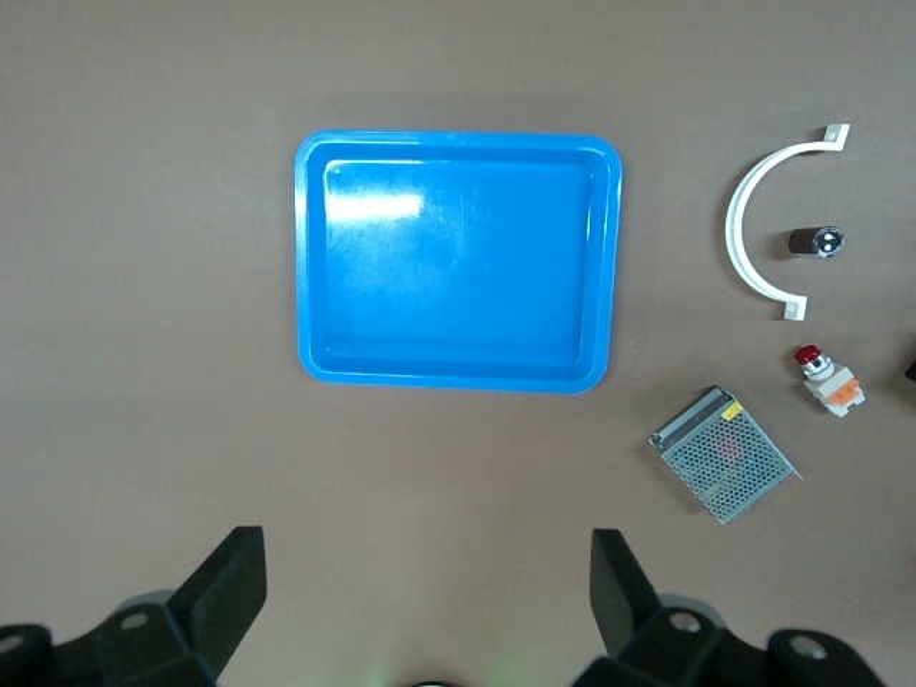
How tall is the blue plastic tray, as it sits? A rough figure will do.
As it sits, the blue plastic tray is 3 centimeters tall.
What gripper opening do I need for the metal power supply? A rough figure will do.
The breadth of the metal power supply is about 12 centimeters.
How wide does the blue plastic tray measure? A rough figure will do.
Width-wise, the blue plastic tray comes in at 33 centimeters.
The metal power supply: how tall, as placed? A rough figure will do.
The metal power supply stands 4 centimeters high.
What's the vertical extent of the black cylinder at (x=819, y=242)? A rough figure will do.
As it sits, the black cylinder at (x=819, y=242) is 5 centimeters tall.
